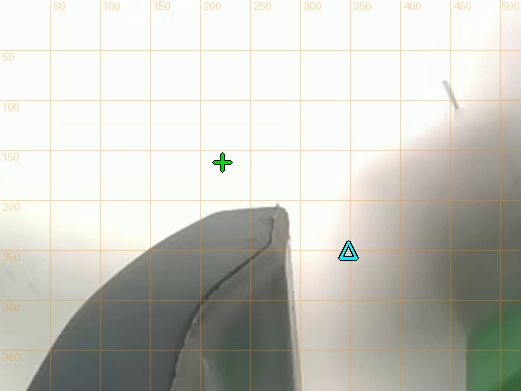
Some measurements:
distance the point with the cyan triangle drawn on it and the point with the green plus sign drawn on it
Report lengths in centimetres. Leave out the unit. 5.6
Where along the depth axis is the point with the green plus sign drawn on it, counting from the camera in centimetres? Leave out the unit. 24.9
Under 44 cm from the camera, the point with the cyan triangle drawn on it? Yes
